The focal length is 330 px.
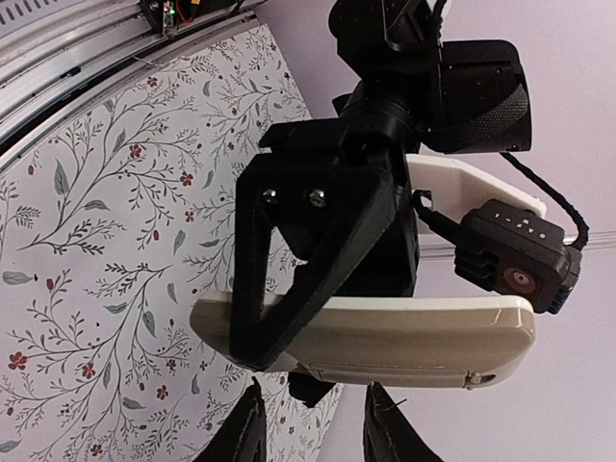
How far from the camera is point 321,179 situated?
0.391 feet

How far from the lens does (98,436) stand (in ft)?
0.779

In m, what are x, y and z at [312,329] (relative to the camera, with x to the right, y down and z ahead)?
(0.001, 0.034, 0.107)

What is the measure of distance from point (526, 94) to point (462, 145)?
0.165ft

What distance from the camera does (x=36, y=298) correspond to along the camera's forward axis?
0.703 ft

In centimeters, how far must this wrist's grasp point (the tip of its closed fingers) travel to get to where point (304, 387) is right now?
4.5

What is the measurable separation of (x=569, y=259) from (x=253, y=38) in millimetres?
570

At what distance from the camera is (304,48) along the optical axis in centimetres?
58.9

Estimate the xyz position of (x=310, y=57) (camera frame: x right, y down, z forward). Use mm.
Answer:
(2, -344, 599)

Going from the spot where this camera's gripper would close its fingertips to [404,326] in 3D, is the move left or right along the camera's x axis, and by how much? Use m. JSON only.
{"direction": "right", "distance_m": 0.028}

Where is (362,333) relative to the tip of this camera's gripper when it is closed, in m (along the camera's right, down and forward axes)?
(0.015, -0.019, 0.006)

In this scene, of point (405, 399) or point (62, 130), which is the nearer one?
point (62, 130)

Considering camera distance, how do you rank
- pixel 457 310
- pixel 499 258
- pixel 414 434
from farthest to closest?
pixel 499 258
pixel 457 310
pixel 414 434

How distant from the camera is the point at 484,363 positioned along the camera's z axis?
0.087 meters

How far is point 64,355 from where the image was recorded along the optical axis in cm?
22.9

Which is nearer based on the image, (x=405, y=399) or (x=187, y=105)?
(x=187, y=105)

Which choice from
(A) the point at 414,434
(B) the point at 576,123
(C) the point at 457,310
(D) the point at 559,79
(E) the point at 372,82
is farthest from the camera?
(B) the point at 576,123

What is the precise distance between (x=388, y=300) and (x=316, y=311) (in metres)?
0.024

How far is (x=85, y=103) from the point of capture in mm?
265

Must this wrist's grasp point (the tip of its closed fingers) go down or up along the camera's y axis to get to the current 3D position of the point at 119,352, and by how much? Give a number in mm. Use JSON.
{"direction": "down", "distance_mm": 74}

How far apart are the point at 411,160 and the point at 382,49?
3.61 inches

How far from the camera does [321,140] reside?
128mm

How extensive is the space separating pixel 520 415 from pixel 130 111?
0.798 m

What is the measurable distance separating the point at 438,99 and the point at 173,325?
0.343m

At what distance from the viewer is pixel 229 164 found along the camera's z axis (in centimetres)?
44.4

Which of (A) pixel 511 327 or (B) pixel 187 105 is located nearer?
(A) pixel 511 327

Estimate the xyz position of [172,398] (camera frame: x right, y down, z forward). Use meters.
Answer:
(-0.159, 0.198, 0.325)
